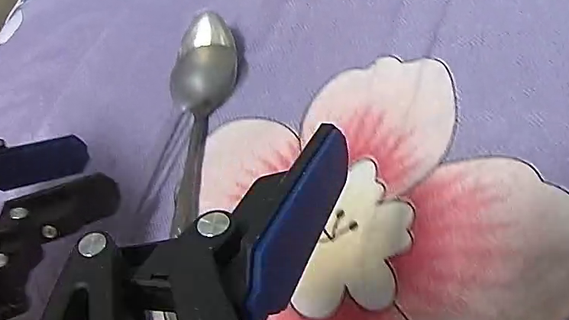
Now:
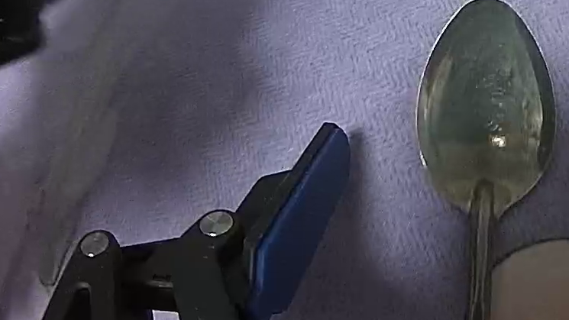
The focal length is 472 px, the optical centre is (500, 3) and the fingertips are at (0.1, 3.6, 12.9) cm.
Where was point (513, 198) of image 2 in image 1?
[212, 105]
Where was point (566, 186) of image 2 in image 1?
[242, 95]
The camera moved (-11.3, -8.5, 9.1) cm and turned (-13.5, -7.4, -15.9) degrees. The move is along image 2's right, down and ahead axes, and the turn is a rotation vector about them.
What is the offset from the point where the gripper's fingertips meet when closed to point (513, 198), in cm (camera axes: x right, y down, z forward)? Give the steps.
In image 1: (212, 105)
Lens distortion: large, but it has little effect on this depth
With the camera's turn undone = (212, 105) rotated by (13.5, 7.4, 15.9) degrees = (290, -78)
Disparity in y = -78 - 198 = -276 px
Pixels from centre = -78 - 3 = -81 px
Depth = (focal length · move down - pixels from centre · move ahead) / disparity = (472 · (-8.5) - (-81) · 9.1) / (-276) = (-4012 - (-737.1)) / (-276) = -3274.9 / (-276) = 11.9 cm
Right of the camera ≈ 0.4 cm
Down from the camera ≈ 5.2 cm
Offset = (right, down, depth) - fingertips = (0.4, 5.2, 11.9) - (0.1, 3.6, 12.9) = (0.3, 1.6, -1.0) cm
Between the fingers? maybe
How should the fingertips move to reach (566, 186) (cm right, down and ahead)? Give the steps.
In image 1: (242, 95)
Lens distortion: large, but it has little effect on this depth
With the camera's turn undone = (242, 95) rotated by (13.5, 7.4, 15.9) degrees = (317, -80)
Disparity in y = -80 - 186 = -266 px
Pixels from centre = -80 - 3 = -83 px
Depth = (focal length · move down - pixels from centre · move ahead) / disparity = (472 · (-8.5) - (-83) · 9.1) / (-266) = (-4012 - (-755.3)) / (-266) = -3256.7 / (-266) = 12.2 cm
Right of the camera ≈ 1.8 cm
Down from the camera ≈ 5.1 cm
Offset = (right, down, depth) - fingertips = (1.8, 5.1, 12.2) - (0.1, 3.6, 12.9) = (1.7, 1.5, -0.7) cm
Between the fingers? maybe
